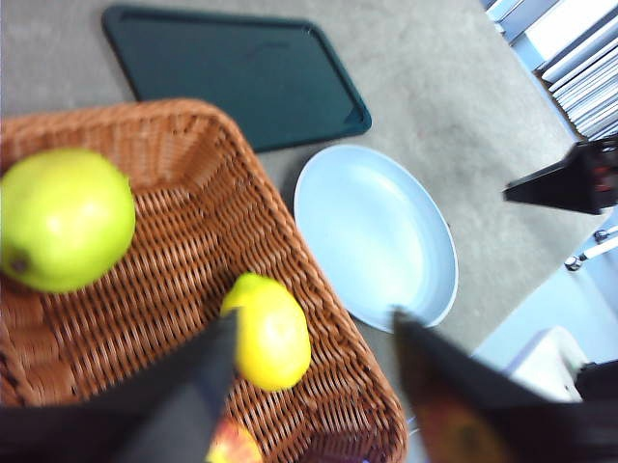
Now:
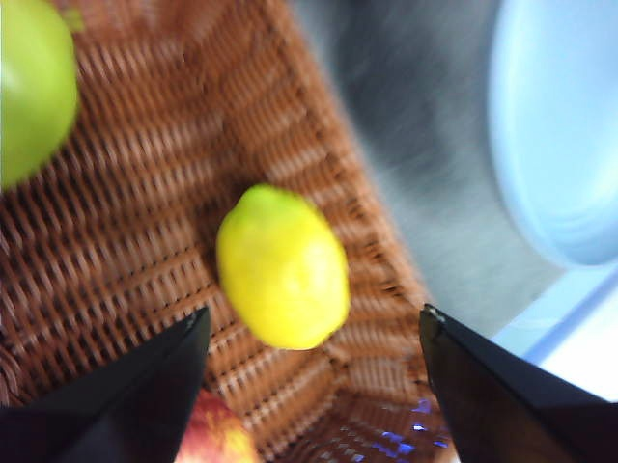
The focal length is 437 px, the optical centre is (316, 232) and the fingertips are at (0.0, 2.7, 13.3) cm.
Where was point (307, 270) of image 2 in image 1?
[284, 324]
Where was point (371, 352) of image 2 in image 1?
[334, 395]
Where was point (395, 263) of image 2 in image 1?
[344, 320]
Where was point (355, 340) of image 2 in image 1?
[322, 387]
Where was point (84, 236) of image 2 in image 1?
[129, 320]
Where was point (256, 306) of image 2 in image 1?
[250, 350]
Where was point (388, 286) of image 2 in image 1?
[341, 338]
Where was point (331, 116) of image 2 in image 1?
[292, 225]
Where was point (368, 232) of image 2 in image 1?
[323, 300]
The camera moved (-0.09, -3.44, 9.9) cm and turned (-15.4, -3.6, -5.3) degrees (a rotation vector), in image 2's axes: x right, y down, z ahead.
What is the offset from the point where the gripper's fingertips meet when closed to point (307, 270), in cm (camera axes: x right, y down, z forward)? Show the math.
Same point in image 1: (284, 324)
Lens distortion: small
Corrected for the turn = (284, 324) rotated by (15.4, 3.6, 5.3) degrees = (309, 203)
Shift in y = 203 - 270 = -67 px
Pixels from centre = 203 - 232 = -29 px
Depth = (focal length * move down - pixels from centre * move ahead) / shift = (437 * (-3.44) - (-29) * 9.9) / (-67) = (-1503.28 - (-287.1)) / (-67) = -1216.18 / (-67) = 18.2 cm
Right of the camera = (x - centre x) * depth / focal length = (307 - 316) * 18.2 / 437 = -0.4 cm
Down from the camera = (y - centre y) * depth / focal length = (270 - 232) * 18.2 / 437 = 1.6 cm
From the fingertips = (right, down, depth) - fingertips = (-0.4, 1.6, 18.2) - (0.0, 2.7, 13.3) = (-0.4, -1.1, 4.9) cm
Between the fingers? no
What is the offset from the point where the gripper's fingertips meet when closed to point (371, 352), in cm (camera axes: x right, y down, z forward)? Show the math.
Same point in image 1: (334, 395)
Lens distortion: small
Corrected for the turn = (334, 395) rotated by (15.4, 3.6, 5.3) degrees = (351, 273)
Shift in y = 273 - 352 = -79 px
Pixels from centre = 273 - 232 = 41 px
Depth = (focal length * move down - pixels from centre * move ahead) / shift = (437 * (-3.44) - 41 * 9.9) / (-79) = (-1503.28 - 405.9) / (-79) = -1909.18 / (-79) = 24.2 cm
Right of the camera = (x - centre x) * depth / focal length = (371 - 316) * 24.2 / 437 = 3.0 cm
Down from the camera = (y - centre y) * depth / focal length = (352 - 232) * 24.2 / 437 = 6.6 cm
From the fingertips = (right, down, depth) - fingertips = (3.0, 6.6, 24.2) - (0.0, 2.7, 13.3) = (3.0, 3.9, 10.9) cm
Between the fingers? no
